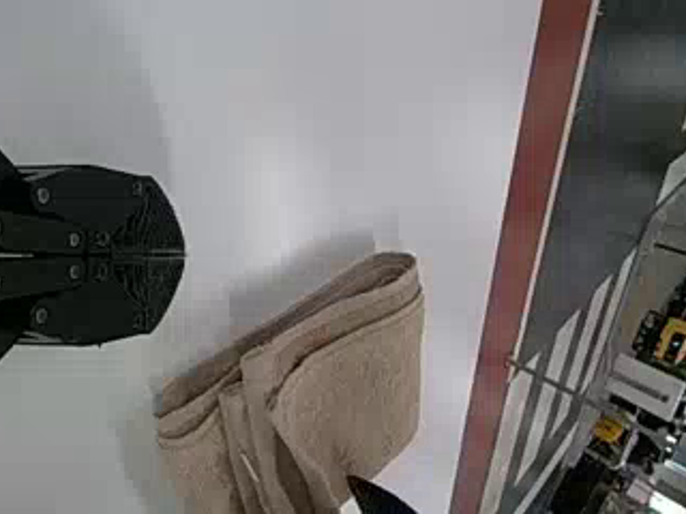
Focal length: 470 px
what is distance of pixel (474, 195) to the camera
456 mm
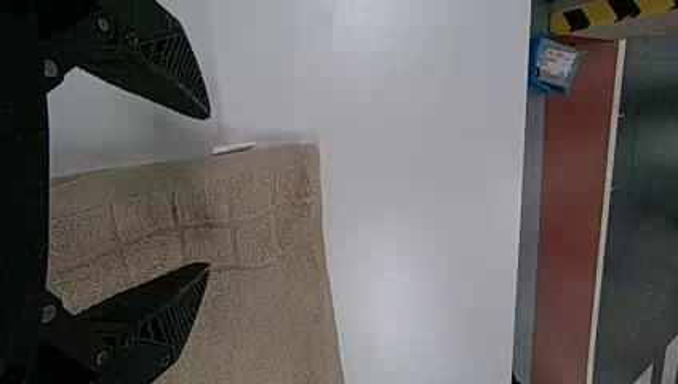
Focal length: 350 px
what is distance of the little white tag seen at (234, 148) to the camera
211 mm
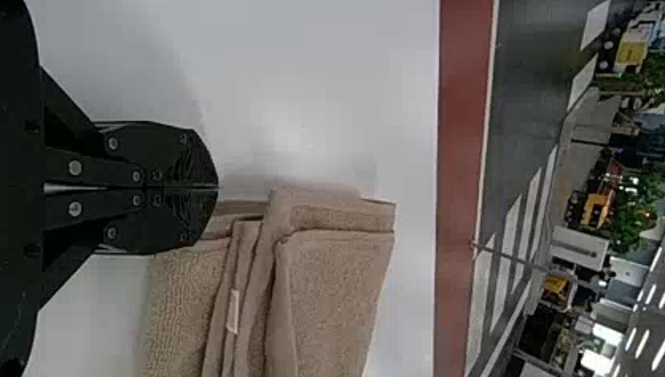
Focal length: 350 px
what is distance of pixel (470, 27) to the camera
2261 mm
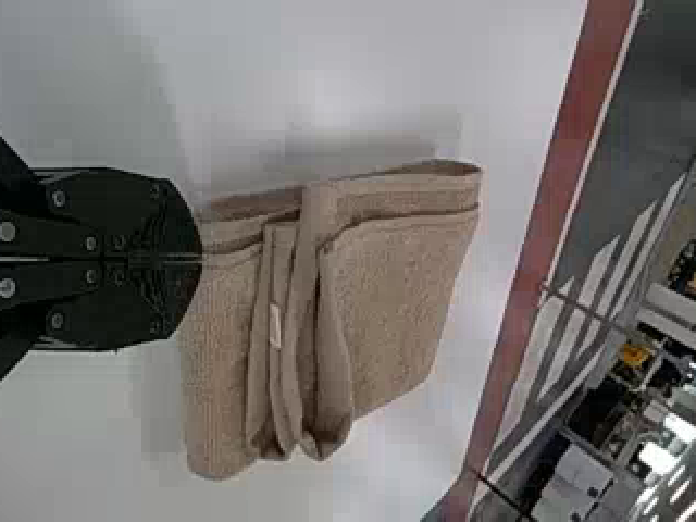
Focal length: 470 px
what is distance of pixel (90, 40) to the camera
168 mm
